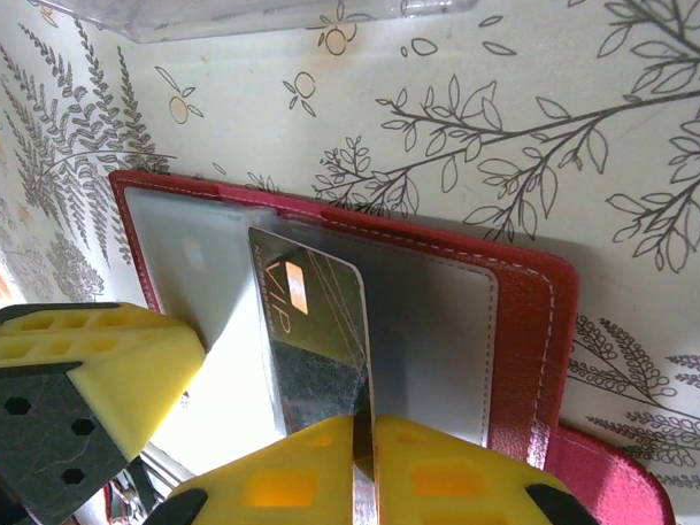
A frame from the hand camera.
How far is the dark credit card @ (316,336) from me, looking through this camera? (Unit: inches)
4.5 in.
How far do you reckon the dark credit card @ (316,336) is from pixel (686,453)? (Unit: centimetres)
8.0 cm.
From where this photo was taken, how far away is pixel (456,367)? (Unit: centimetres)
9.9 cm.
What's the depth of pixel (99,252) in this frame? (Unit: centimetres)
21.6 cm.
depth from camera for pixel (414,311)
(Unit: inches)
4.0 in.
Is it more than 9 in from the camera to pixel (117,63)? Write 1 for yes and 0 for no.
0
